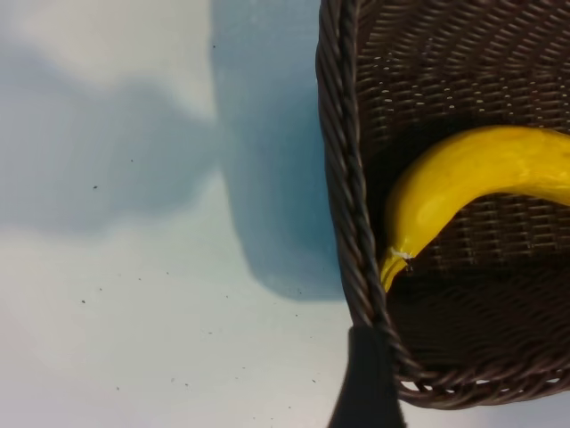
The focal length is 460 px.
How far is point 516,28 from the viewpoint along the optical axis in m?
0.150

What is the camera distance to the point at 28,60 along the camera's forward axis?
0.138 meters

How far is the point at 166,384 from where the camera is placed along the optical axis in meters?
0.136

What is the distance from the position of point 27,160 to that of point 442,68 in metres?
0.133

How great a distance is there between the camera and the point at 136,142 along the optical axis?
14.3cm

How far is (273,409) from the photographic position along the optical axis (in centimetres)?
14.3

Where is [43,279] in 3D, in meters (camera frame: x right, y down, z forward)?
(-0.070, 0.022, 0.131)

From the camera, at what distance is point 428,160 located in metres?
0.142

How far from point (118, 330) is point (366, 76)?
110 millimetres

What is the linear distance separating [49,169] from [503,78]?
0.150 meters

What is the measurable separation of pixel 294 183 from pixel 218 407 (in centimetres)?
7.3

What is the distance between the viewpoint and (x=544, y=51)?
0.158 meters

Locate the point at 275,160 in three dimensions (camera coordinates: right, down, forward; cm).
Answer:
(-0.5, -1.4, 15.4)

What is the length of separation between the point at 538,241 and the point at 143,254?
5.17 inches

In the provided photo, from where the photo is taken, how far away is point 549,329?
13.8cm

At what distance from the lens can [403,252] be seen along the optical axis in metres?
0.137

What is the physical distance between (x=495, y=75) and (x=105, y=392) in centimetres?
16.0

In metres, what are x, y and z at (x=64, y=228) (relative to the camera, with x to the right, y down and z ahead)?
(-0.065, 0.008, 0.134)
